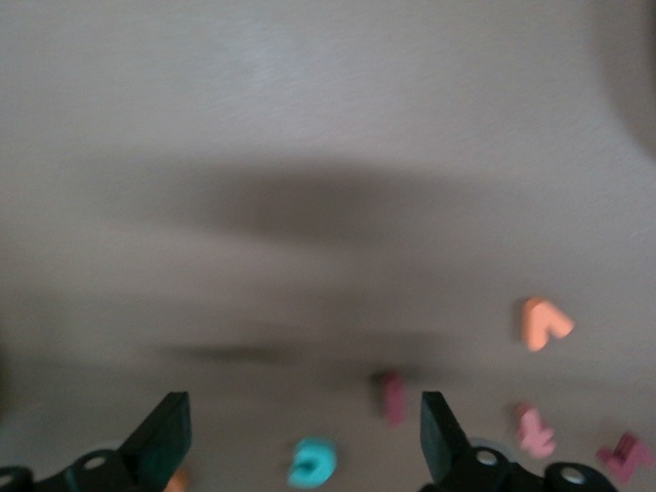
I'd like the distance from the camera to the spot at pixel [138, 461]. about 113 mm
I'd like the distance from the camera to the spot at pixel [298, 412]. about 205 mm
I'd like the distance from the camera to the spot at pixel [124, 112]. about 159 mm
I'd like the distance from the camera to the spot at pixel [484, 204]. about 182 mm
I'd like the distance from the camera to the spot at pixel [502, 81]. about 168 mm
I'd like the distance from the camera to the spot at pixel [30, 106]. about 156 mm
